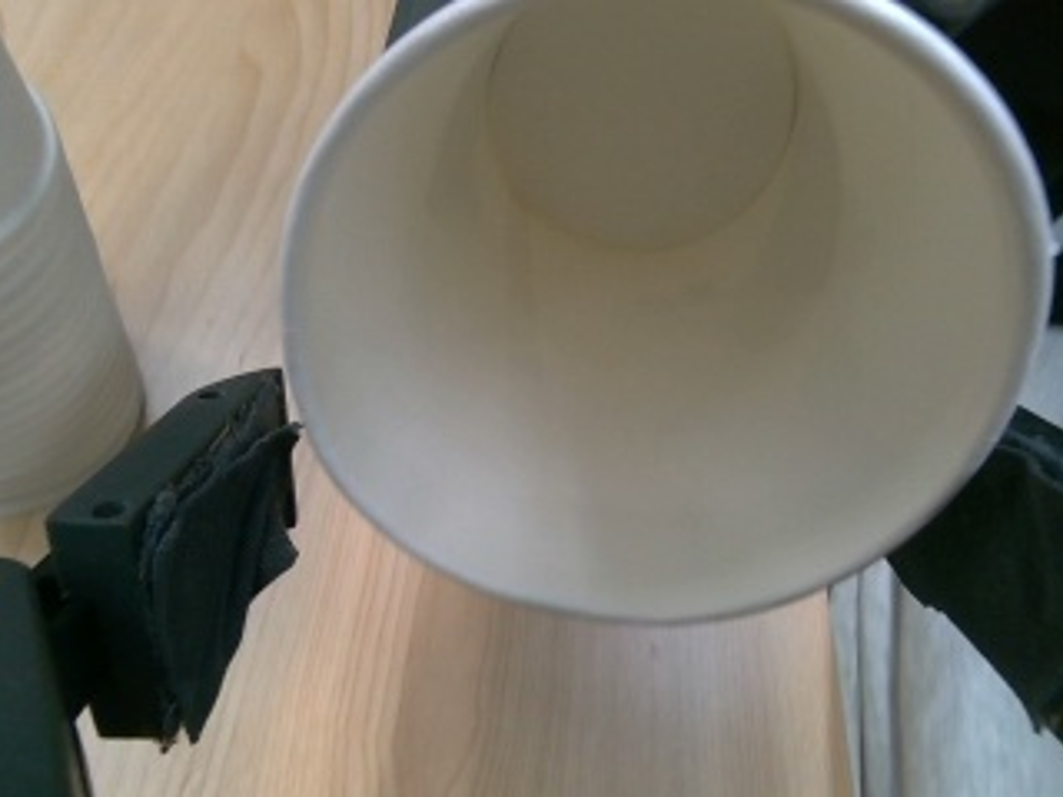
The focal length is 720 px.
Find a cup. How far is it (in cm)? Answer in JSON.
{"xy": [669, 300], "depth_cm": 11.8}
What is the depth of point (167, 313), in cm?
24.0
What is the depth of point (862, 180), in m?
0.085
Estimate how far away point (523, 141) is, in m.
0.115
